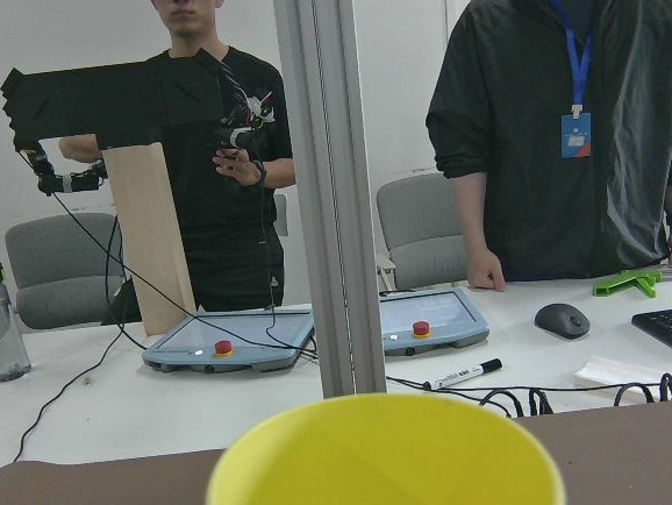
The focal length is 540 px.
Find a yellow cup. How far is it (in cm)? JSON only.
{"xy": [379, 476], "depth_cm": 15.1}
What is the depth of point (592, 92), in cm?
110.6
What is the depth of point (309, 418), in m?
0.146
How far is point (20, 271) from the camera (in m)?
2.114
